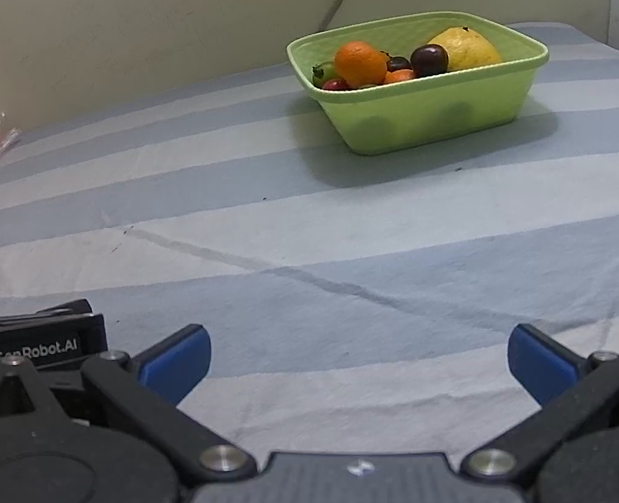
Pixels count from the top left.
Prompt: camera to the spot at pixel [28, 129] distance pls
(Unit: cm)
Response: 57.3 centimeters

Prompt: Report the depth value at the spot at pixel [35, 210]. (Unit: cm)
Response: 37.0 centimeters

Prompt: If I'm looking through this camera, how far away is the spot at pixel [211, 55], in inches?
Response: 20.4 inches

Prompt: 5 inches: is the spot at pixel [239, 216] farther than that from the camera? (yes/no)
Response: Yes

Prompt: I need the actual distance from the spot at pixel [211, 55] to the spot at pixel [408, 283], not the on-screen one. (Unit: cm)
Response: 44.0 centimeters

